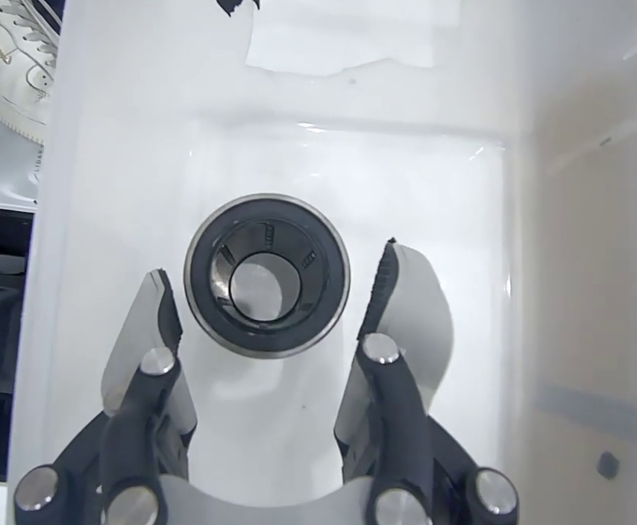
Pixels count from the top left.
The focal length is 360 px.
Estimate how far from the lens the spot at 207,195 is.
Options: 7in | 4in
7in
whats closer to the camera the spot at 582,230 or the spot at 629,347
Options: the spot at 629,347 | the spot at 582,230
the spot at 629,347
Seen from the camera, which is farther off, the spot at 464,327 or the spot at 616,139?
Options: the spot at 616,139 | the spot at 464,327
the spot at 464,327
